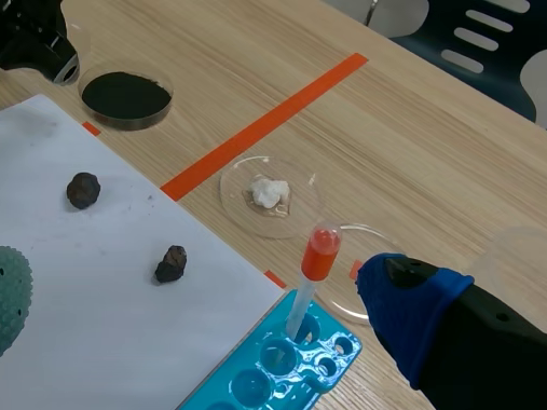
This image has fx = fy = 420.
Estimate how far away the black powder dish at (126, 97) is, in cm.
39.7
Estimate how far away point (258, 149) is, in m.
0.401
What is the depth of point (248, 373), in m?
0.271
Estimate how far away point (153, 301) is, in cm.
30.5
